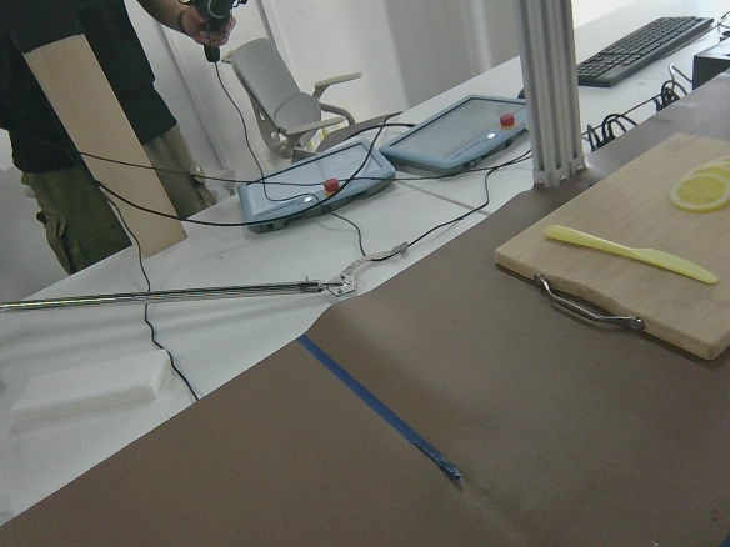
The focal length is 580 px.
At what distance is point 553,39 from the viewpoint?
2.089 ft

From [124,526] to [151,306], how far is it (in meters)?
0.527

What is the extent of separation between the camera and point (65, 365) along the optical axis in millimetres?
871

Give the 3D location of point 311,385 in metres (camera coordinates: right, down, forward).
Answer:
(-0.050, 0.105, 0.545)

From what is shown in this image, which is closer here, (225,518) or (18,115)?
(225,518)

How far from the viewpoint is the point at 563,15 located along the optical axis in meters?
0.631

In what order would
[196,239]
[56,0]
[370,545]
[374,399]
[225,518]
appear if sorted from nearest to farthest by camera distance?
[370,545]
[225,518]
[374,399]
[56,0]
[196,239]

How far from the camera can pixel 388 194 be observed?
1070mm

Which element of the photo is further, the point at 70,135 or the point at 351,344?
the point at 70,135

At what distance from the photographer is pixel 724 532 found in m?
0.345

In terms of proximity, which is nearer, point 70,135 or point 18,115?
point 70,135

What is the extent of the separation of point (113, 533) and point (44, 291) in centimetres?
77.3

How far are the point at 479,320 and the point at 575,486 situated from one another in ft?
0.645

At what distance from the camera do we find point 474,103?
49.81 inches

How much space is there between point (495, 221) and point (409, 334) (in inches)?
8.14

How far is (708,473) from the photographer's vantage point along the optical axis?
377mm

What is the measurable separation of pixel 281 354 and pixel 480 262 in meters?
0.236

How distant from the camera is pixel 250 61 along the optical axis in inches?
79.29

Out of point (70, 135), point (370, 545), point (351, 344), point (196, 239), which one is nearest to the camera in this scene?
point (370, 545)

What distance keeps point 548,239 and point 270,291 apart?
41.5cm

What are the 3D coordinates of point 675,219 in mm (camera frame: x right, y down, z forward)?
(313, -55, 584)

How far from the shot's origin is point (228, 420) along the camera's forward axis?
53.5 centimetres

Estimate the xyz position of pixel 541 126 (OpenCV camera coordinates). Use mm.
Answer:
(207, -172, 681)
